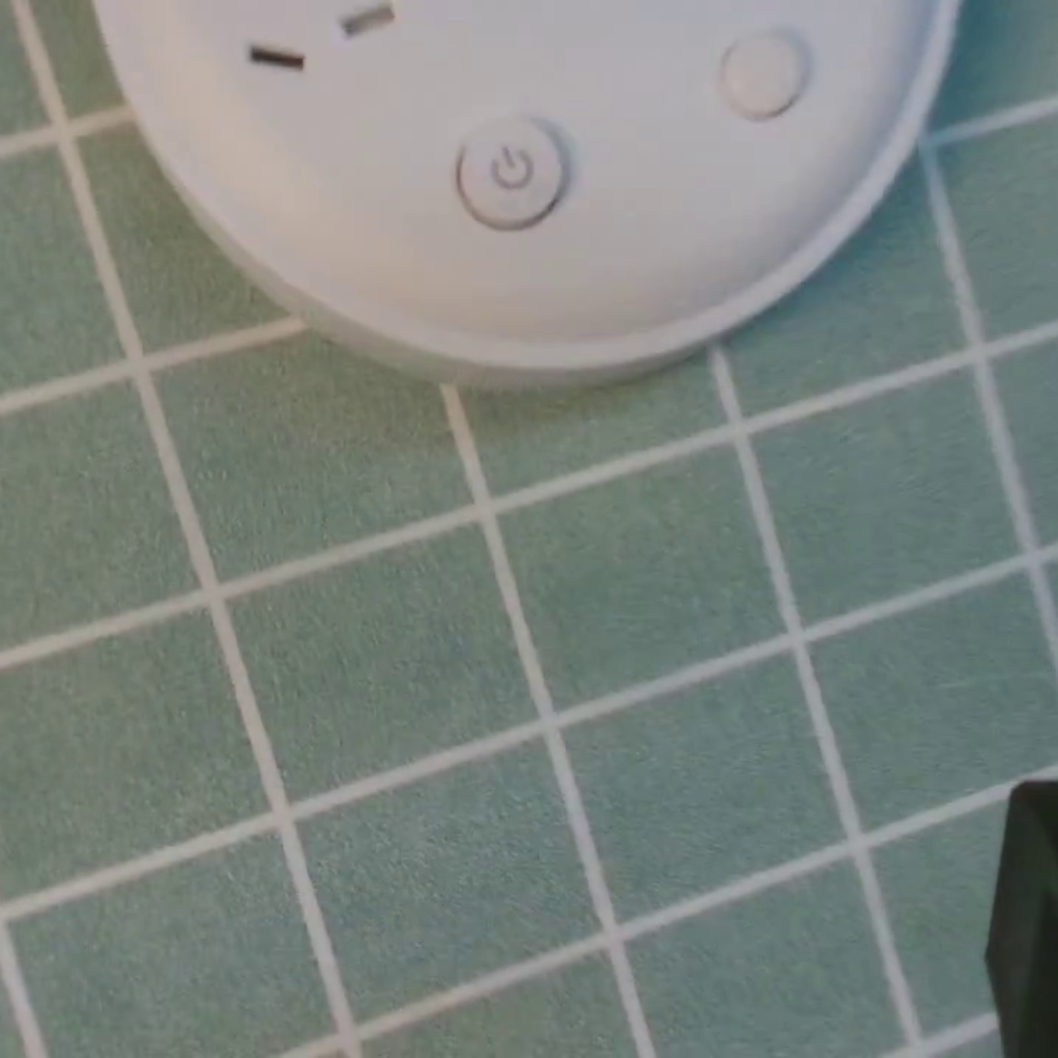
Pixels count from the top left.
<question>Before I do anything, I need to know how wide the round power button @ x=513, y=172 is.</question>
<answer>roughly 1.5 cm</answer>
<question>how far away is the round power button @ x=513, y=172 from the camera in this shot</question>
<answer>roughly 18.8 cm</answer>
